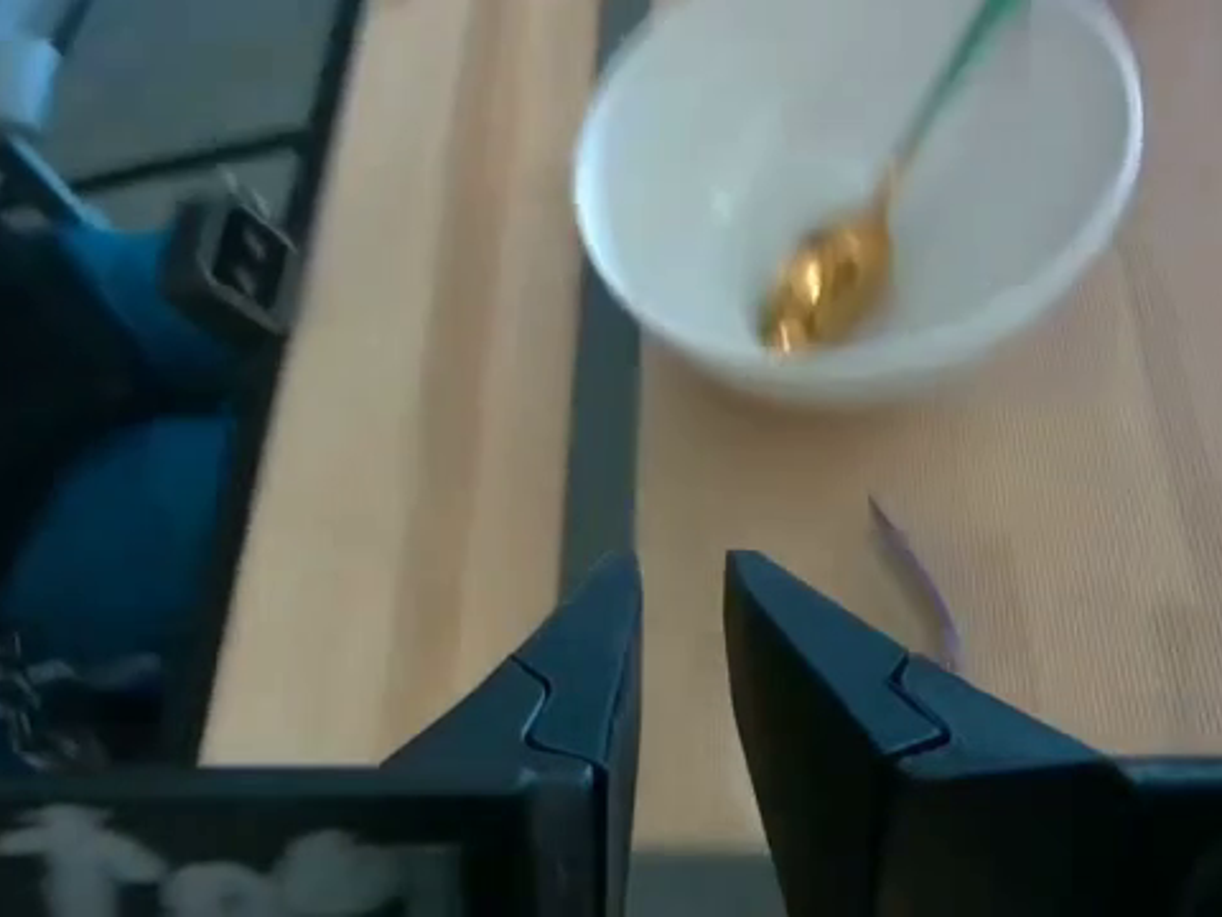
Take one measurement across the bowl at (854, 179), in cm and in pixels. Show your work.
True span ≈ 14.2 cm
Opposite edges: (576, 203), (1129, 203)
Span in the image = 1129 − 576 = 553 px
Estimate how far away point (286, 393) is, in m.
0.347
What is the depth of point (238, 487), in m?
0.332
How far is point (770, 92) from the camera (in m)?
0.280
